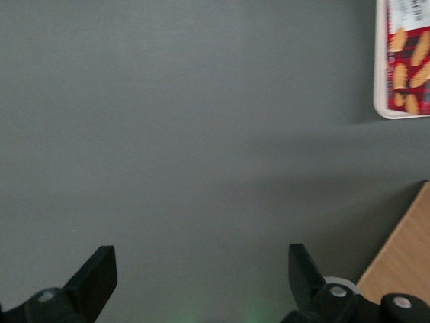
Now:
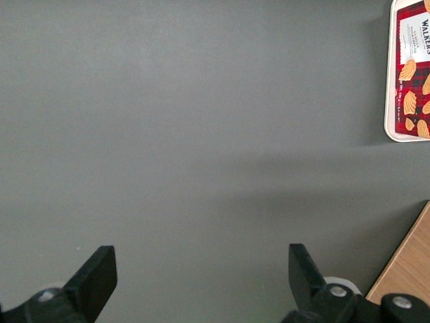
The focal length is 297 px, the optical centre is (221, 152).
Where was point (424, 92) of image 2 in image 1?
[413, 64]
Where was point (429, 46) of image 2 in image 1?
[417, 11]
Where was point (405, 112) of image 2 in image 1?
[396, 86]
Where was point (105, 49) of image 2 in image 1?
[82, 34]
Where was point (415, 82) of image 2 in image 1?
[405, 53]
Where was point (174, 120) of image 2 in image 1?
[155, 103]
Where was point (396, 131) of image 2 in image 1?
[387, 108]
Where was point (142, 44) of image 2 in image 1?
[117, 28]
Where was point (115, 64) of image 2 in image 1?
[93, 49]
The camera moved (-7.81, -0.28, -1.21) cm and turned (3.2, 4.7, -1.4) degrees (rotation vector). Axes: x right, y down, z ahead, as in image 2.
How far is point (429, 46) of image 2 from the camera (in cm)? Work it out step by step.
Match in image 1: (417, 11)
Lens distortion: small
Without the rotation = (417, 11) rotated by (-3.2, -4.7, 1.4) degrees = (383, 41)
Parallax in x = 383 - 429 = -46 px
Pixels from centre = 383 - 221 = 162 px
Depth = (focal length × move right - pixels from centre × move ahead) / parallax = (297 × (-7.81) - 162 × (-1.21)) / (-46) = (-2319.57 - (-196.02)) / (-46) = -2123.55 / (-46) = 46.2 cm
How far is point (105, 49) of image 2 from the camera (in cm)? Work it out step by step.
Match in image 1: (82, 34)
Lens distortion: small
Without the rotation = (82, 34) rotated by (-3.2, -4.7, 1.4) degrees = (57, 45)
Parallax in x = 57 - 105 = -48 px
Pixels from centre = 57 - 221 = -164 px
Depth = (focal length × move right - pixels from centre × move ahead) / parallax = (297 × (-7.81) - (-164) × (-1.21)) / (-48) = (-2319.57 - 198.44) / (-48) = -2518.01 / (-48) = 52.5 cm
